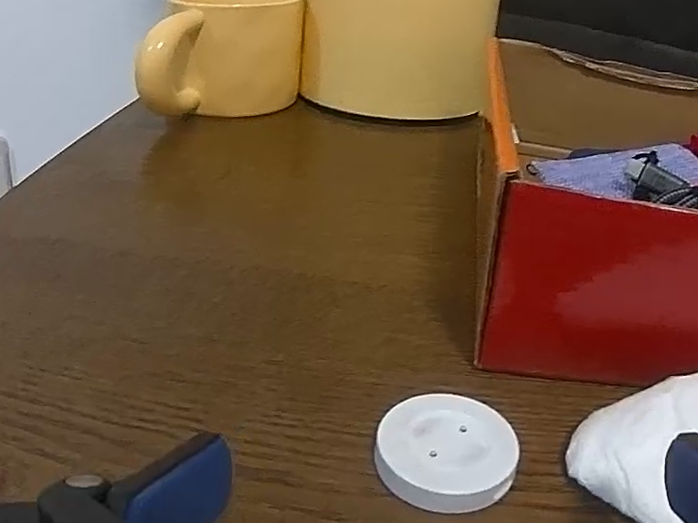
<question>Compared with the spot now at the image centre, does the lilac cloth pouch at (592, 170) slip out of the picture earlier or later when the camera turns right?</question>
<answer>later</answer>
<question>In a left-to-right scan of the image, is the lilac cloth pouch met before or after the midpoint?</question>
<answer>after</answer>
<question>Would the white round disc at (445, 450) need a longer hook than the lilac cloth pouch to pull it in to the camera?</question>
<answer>no</answer>
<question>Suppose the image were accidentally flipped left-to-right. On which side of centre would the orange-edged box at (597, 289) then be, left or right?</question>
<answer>left</answer>
